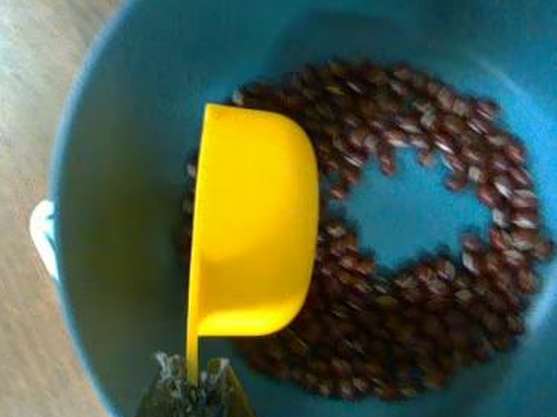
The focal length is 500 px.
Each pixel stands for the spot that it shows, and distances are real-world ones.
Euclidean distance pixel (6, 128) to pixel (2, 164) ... 19 millimeters.
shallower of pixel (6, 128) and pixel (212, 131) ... Pixel (212, 131).
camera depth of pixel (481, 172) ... 176 millimeters.
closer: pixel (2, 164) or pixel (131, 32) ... Pixel (131, 32).
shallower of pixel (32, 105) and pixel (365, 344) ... Pixel (365, 344).
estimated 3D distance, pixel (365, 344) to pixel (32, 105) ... 190 millimeters.
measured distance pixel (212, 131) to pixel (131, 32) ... 40 millimeters.
